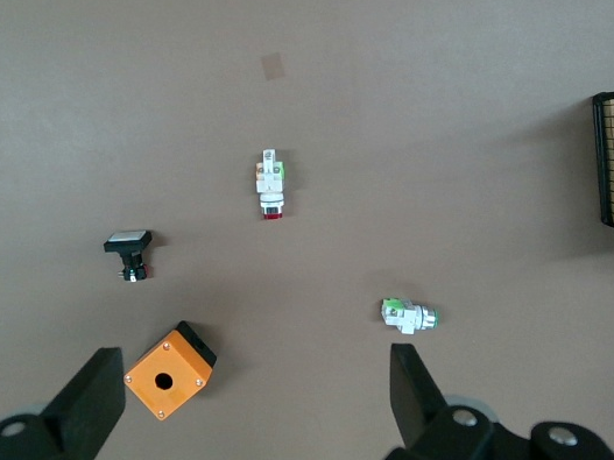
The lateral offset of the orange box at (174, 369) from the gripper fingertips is 4.9 in left.
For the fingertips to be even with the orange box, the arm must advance 13.7 in.
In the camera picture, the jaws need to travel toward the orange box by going down.
